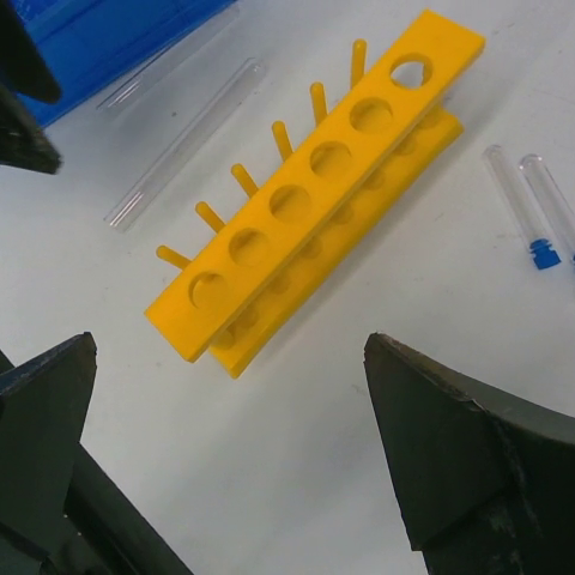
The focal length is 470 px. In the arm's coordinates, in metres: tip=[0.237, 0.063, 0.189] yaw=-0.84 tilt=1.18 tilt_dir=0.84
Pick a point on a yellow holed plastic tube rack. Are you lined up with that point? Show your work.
Yellow holed plastic tube rack: pixel (268, 256)
Spot straight below the gripper: (302, 385)
Gap right in the image ≈ -0.004 m
Gap up in the image ≈ 0.060 m
Image right, in the arm's axes = (cos(yaw), sin(yaw)) = (cos(-0.84), sin(-0.84)) = (0.667, -0.745)
Image up, in the arm's axes = (-sin(yaw), cos(yaw)) = (0.745, 0.667)
Move = gap right * image right + gap up * image up = -0.004 * (0.667, -0.745) + 0.060 * (0.745, 0.667) = (0.042, 0.043) m
Goal = tip + move = (0.237, 0.063) + (0.042, 0.043) = (0.279, 0.106) m
Length of the move = sqrt(0.042^2 + 0.043^2) = 0.060 m
Lined up (within 0.02 m)? 0.060 >= 0.02, so no
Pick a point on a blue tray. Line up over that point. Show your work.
Blue tray: pixel (90, 41)
Spot straight below the gripper: (302, 385)
Gap right in the image ≈ -0.156 m
Gap up in the image ≈ 0.278 m
Image right, in the arm's axes = (cos(yaw), sin(yaw)) = (cos(-0.84), sin(-0.84)) = (0.667, -0.745)
Image up, in the arm's axes = (-sin(yaw), cos(yaw)) = (0.745, 0.667)
Move = gap right * image right + gap up * image up = -0.156 * (0.667, -0.745) + 0.278 * (0.745, 0.667) = (0.103, 0.302) m
Goal = tip + move = (0.237, 0.063) + (0.103, 0.302) = (0.340, 0.365) m
Length of the move = sqrt(0.103^2 + 0.302^2) = 0.319 m
Already lined up (within 0.02 m)? 0.319 >= 0.02, so no
